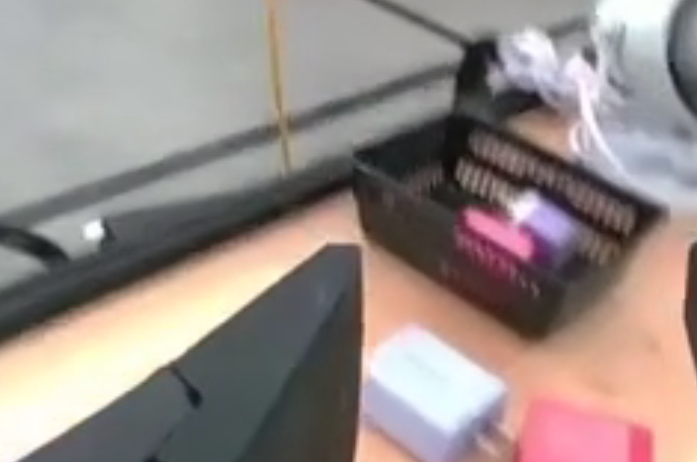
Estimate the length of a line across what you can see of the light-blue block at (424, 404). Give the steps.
Real size ~ 4.9 cm
Opposite edges: (397, 441), (462, 353)
Size in pixels = sqrt((462 - 397)**2 + (441 - 353)**2) = 109 px
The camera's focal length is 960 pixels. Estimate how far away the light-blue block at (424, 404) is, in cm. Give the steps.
Depth = focal length * real size / size in pixels = 960 * 4.9 / 109 = 43.2 cm
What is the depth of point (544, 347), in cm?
49.8
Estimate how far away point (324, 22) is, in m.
3.154
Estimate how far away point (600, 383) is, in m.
0.482
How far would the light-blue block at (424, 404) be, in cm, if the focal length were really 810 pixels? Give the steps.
Depth = focal length * real size / size in pixels = 810 * 4.9 / 109 = 36.4 cm
